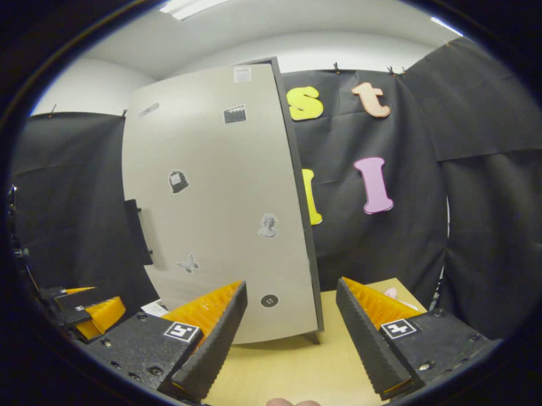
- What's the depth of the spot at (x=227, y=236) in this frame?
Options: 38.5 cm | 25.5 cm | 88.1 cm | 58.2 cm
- 38.5 cm
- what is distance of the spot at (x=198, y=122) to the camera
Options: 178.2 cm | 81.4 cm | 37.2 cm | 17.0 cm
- 37.2 cm
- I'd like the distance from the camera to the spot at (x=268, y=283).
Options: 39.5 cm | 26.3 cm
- 39.5 cm
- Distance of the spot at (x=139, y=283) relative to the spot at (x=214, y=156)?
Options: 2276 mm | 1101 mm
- 1101 mm
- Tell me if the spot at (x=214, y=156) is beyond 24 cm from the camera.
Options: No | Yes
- Yes
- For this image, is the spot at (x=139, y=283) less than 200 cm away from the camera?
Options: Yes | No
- Yes
